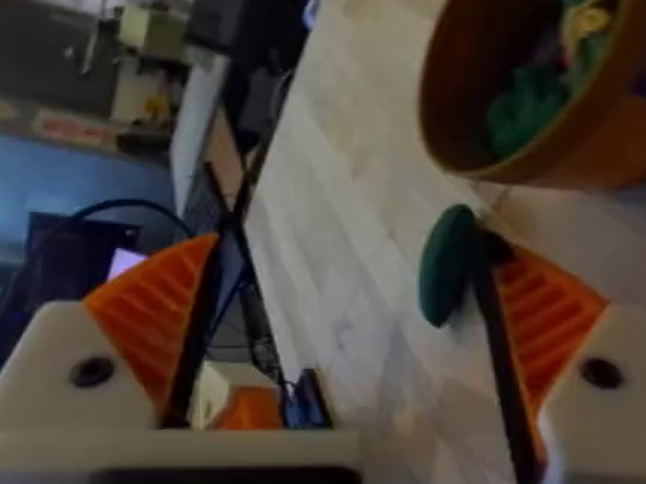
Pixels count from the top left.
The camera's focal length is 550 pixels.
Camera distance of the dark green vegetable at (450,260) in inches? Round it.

16 inches

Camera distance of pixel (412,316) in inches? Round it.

18 inches

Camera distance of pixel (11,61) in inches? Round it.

177 inches

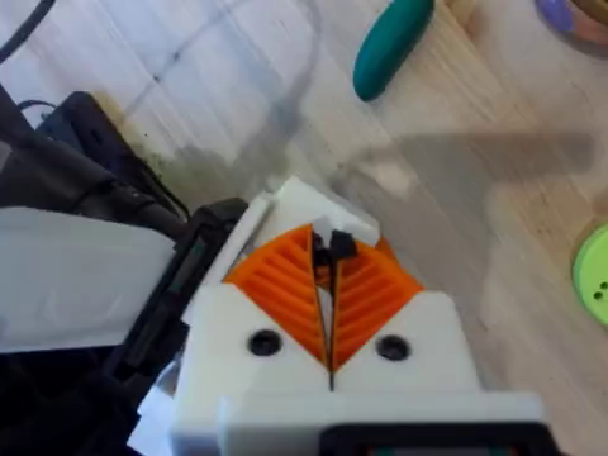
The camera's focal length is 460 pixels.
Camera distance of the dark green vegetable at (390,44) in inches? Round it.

13 inches

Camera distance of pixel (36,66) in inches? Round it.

17 inches

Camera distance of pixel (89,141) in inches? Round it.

17 inches

